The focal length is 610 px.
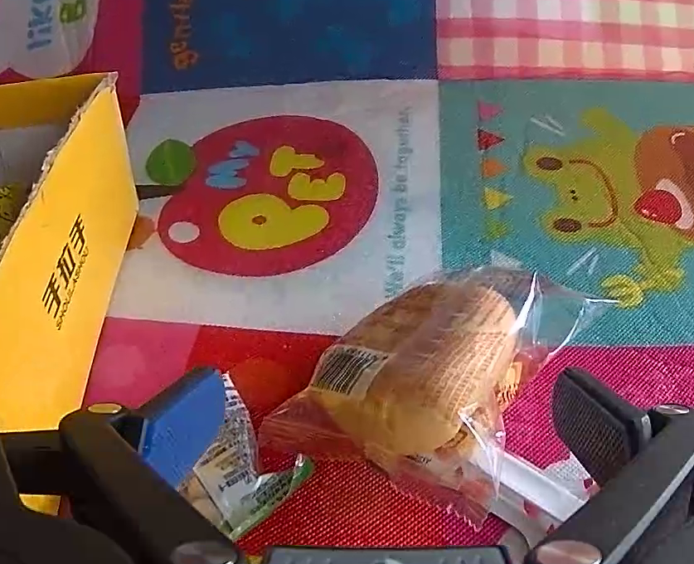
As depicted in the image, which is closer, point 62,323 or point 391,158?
point 62,323

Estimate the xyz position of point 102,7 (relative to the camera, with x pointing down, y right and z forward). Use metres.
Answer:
(-0.190, -0.178, 0.385)

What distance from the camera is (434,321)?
0.198m

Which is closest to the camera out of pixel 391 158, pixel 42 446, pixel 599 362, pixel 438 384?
pixel 42 446

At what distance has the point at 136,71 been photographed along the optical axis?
0.390 meters

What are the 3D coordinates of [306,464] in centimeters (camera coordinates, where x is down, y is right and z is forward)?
(5.5, -1.2, 17.9)

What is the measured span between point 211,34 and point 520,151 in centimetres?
21.4

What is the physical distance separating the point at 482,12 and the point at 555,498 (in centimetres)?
29.1

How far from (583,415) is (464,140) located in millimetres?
249

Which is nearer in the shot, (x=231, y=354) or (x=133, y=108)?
(x=231, y=354)

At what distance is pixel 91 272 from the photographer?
0.243 m

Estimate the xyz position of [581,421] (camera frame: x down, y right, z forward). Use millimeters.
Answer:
(27, 43, 108)

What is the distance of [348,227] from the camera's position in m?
0.294

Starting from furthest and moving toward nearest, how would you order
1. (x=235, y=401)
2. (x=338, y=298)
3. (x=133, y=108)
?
(x=133, y=108) > (x=338, y=298) > (x=235, y=401)

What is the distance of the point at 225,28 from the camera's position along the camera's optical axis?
376 millimetres

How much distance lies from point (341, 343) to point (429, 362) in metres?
0.036

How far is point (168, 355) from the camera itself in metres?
0.242

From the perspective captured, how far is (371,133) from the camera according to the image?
344 mm

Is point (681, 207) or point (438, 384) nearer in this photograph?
point (438, 384)

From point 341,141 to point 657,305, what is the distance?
192mm

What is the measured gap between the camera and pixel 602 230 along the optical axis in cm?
28.1

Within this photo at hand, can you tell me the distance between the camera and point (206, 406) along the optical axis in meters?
0.117

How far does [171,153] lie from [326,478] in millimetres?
226
